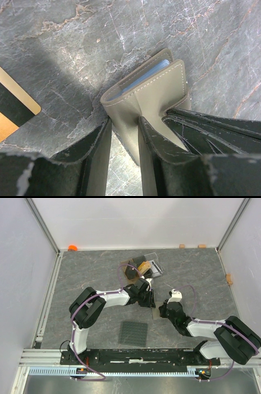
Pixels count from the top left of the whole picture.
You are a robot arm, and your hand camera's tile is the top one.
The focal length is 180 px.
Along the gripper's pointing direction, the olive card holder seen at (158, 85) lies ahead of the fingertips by 0.016 meters.
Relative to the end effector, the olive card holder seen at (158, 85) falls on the right.
